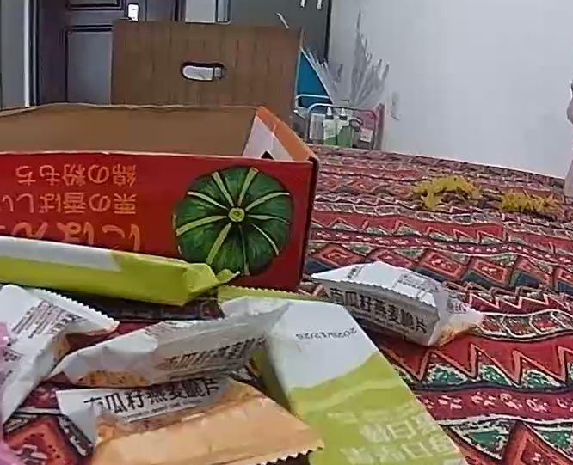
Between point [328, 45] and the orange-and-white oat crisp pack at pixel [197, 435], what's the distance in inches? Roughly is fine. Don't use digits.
One hundred twenty-four inches
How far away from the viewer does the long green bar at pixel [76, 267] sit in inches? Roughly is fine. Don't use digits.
Ten inches
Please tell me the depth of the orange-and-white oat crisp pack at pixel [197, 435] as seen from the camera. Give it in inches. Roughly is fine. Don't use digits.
Six inches
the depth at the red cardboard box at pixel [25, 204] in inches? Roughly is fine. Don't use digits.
Twelve inches
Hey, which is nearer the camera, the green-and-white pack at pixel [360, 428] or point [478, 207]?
The green-and-white pack at pixel [360, 428]
